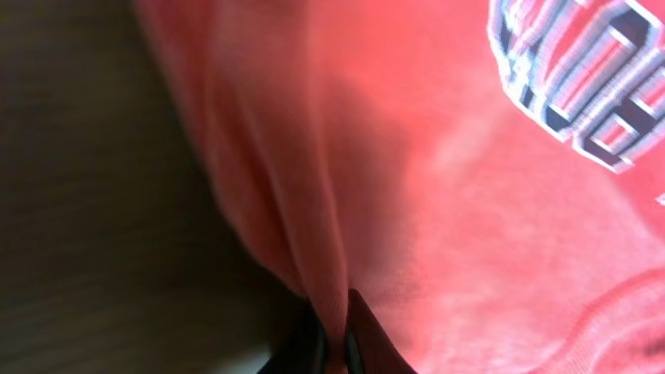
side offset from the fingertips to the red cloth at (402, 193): 2 cm right
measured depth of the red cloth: 11 cm
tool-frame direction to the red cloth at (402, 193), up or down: up
